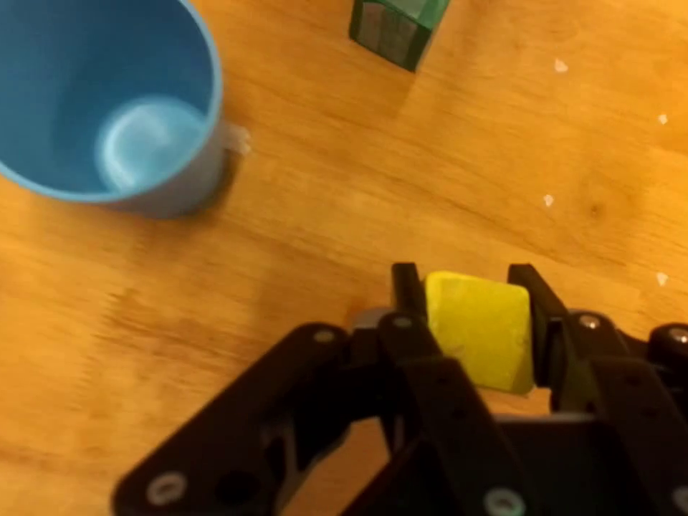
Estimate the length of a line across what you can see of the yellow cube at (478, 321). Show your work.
Actual size: about 3.0 cm
Edges: (476, 276), (482, 387)
Apparent size = sqrt((482 - 476)^2 + (387 - 276)^2) = 111 px
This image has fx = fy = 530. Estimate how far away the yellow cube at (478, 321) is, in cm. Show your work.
Distance = focal length * actual size / apparent size = 530 * 3.0 / 111 = 14.3 cm
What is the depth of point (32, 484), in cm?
23.0
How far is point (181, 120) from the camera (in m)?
0.25
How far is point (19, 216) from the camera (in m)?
0.24
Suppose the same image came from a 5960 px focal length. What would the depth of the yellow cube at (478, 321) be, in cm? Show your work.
Distance = focal length * actual size / apparent size = 5960 * 3.0 / 111 = 161.1 cm
